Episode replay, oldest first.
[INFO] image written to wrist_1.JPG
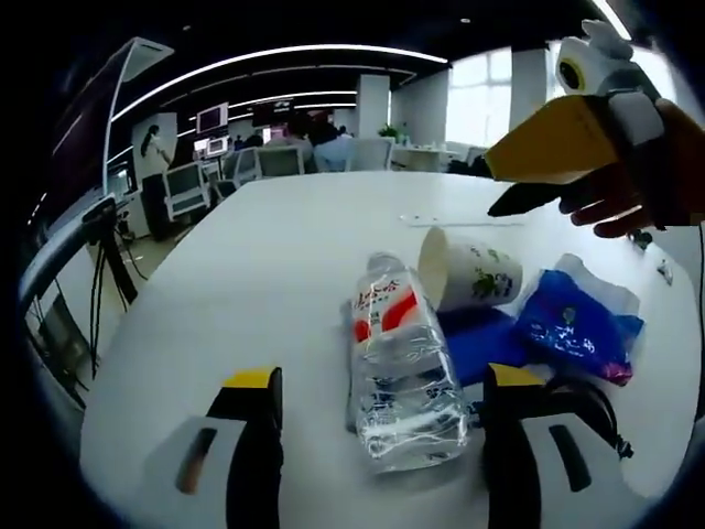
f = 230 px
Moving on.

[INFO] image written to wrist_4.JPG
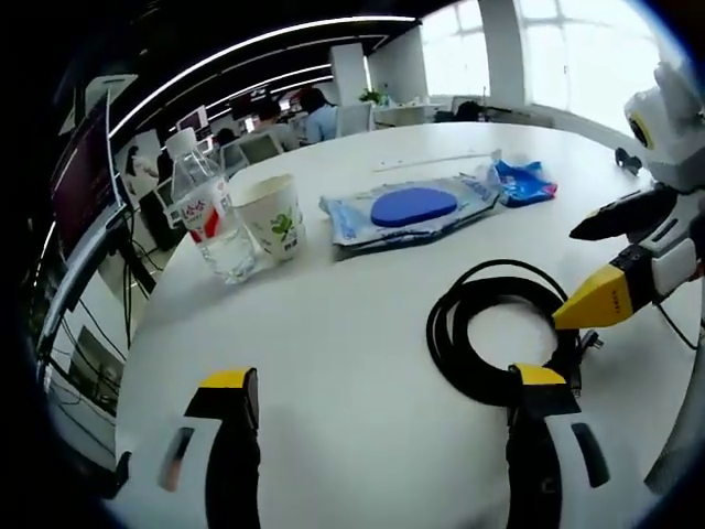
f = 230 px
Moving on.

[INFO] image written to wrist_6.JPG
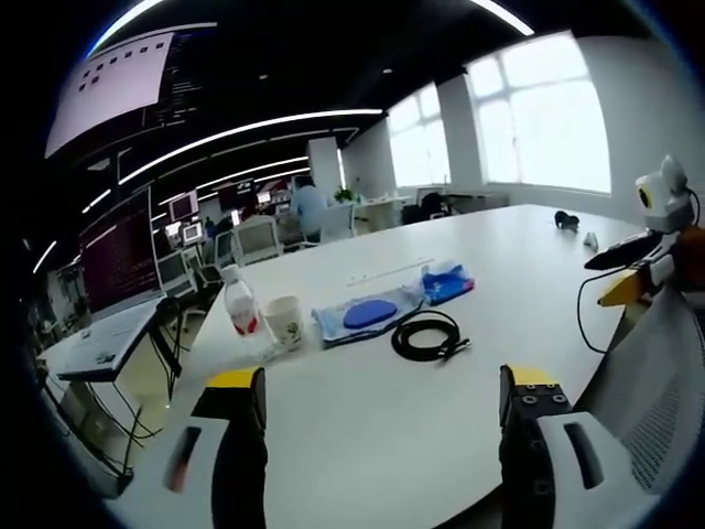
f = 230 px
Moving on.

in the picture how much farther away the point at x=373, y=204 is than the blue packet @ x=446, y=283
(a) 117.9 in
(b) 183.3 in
a

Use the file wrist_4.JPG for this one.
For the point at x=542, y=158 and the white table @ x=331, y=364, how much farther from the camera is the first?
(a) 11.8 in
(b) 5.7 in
a

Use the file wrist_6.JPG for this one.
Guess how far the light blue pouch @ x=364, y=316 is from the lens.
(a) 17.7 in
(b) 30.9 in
a

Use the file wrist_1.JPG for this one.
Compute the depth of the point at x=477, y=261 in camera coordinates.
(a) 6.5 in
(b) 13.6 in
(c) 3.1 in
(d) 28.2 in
a

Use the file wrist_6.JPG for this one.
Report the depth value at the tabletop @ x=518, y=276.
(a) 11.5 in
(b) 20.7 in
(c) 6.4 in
b

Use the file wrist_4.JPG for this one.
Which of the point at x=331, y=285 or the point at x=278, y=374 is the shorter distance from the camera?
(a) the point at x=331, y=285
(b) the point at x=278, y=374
b

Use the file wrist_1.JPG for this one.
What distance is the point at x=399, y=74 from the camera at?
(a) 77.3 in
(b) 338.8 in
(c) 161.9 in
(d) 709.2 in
c

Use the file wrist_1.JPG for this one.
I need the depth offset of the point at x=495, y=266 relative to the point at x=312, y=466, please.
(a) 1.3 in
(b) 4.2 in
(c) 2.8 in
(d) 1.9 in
c

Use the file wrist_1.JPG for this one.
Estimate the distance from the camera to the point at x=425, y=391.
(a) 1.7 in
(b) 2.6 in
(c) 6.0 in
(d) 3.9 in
d

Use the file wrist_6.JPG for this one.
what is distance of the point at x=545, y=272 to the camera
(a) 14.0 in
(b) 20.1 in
b

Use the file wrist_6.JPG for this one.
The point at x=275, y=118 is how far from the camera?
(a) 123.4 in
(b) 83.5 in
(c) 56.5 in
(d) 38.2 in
a

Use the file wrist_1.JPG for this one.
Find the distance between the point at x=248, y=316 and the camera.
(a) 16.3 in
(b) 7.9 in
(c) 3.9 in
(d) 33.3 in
b

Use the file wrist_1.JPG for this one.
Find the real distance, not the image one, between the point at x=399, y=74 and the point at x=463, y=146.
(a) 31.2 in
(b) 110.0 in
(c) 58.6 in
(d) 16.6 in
b

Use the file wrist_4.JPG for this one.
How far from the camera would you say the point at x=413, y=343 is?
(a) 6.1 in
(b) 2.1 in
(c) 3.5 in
a

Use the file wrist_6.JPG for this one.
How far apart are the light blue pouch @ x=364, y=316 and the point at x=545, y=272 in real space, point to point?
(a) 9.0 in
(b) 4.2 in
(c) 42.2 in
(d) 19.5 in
d

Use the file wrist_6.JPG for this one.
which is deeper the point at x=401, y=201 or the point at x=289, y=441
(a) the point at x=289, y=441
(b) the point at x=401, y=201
b

